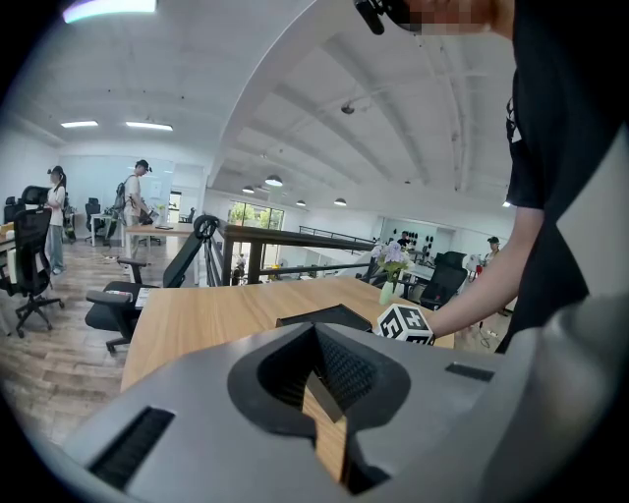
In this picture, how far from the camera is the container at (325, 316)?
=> 0.4 meters
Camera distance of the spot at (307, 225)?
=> 6.9 meters
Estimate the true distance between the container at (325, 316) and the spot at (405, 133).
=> 4.2 meters
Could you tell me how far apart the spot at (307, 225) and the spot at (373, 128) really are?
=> 4.7 meters
